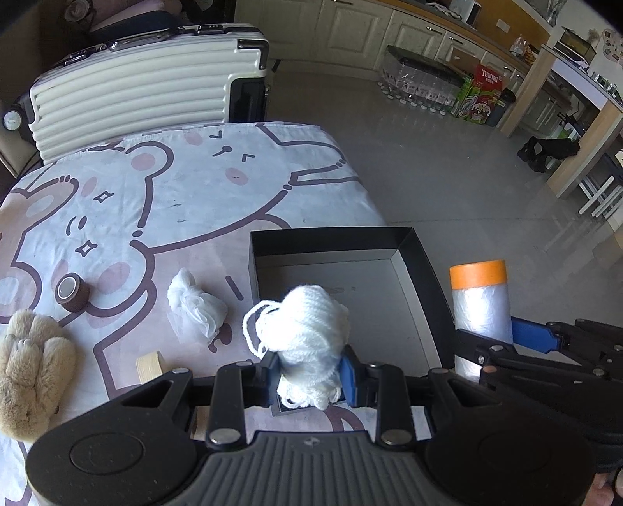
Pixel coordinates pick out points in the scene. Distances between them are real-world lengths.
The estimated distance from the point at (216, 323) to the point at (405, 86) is 1.243 m.
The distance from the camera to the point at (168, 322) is 0.283 m.
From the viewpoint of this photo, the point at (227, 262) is 0.331 m away.
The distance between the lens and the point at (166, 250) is 0.319 m.
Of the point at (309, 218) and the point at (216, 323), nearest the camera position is the point at (216, 323).
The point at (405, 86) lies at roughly 0.951 m from the camera.
